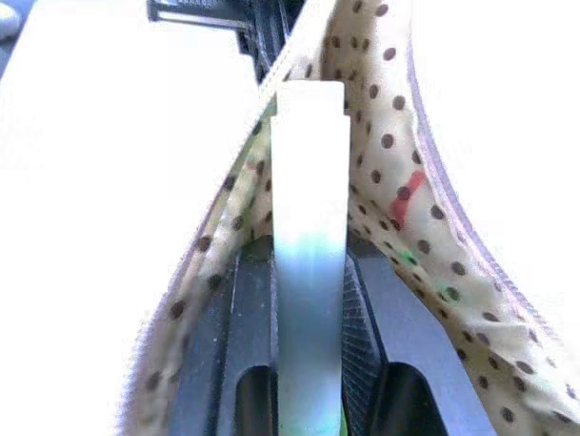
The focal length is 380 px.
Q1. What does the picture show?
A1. A dark gripper with a pale marker-like stick between its jaws, at an open cream fabric pouch with dark polka dots.

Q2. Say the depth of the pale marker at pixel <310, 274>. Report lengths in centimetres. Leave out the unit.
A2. 7.8

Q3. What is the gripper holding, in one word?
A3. Marker

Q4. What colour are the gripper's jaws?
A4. Dark grey and black

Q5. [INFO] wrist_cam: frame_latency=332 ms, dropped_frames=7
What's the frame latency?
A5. The frame latency is 332 ms.

